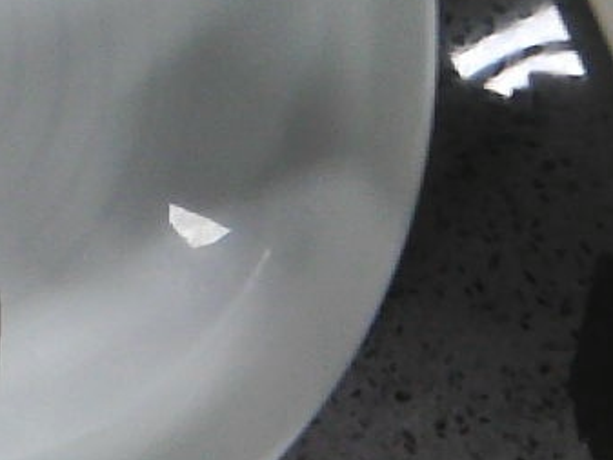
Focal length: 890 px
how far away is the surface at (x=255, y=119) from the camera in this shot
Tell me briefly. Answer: Depth: 135 millimetres.
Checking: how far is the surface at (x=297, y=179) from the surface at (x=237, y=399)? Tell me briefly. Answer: approx 37 millimetres
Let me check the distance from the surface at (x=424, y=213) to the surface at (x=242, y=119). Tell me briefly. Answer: Roughly 32 millimetres in a straight line.
